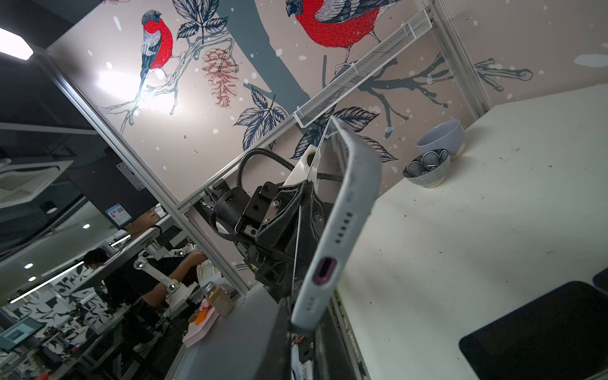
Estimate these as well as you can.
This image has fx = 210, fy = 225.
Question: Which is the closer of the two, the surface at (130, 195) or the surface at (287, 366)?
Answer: The surface at (287, 366)

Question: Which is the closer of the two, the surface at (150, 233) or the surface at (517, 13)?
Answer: The surface at (517, 13)

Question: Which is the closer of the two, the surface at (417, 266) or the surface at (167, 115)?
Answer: The surface at (417, 266)

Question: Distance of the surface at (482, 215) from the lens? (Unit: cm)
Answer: About 38.9 cm

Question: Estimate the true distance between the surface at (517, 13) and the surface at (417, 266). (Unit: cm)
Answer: About 63.4 cm

